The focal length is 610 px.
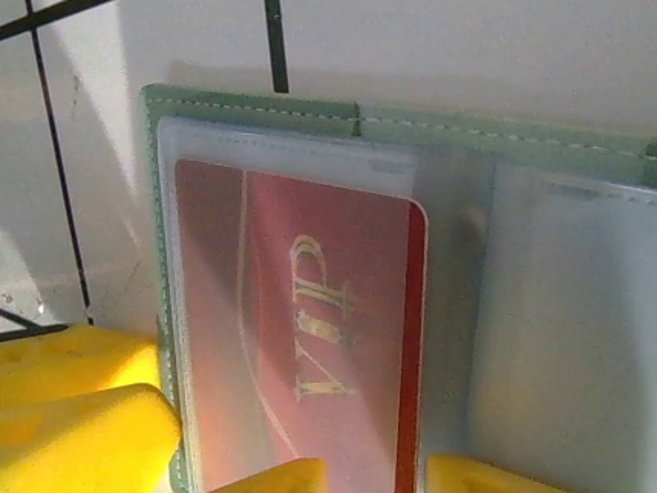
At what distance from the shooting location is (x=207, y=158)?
0.402 feet

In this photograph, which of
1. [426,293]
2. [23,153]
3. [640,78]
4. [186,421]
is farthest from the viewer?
[23,153]

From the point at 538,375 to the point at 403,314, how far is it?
22 millimetres

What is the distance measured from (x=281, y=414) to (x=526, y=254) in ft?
0.205

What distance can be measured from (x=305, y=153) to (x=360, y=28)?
0.072 feet

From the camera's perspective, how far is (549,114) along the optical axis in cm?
7.6

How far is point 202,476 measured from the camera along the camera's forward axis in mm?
151

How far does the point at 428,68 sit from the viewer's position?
87mm

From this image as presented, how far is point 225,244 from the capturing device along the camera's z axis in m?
0.124

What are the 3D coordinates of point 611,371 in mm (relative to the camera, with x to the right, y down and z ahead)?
(37, 16, 76)

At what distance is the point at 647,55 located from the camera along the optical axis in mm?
67

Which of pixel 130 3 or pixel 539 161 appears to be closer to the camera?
pixel 539 161

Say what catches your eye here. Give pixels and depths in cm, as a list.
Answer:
- red card (314, 336): 11.0 cm

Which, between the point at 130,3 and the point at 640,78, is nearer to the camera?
the point at 640,78

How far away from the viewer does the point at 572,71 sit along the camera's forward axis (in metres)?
0.073

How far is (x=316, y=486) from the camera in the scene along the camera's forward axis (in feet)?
0.261

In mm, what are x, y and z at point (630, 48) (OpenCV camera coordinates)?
(35, -23, 68)

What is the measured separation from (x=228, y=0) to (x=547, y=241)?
2.92 inches
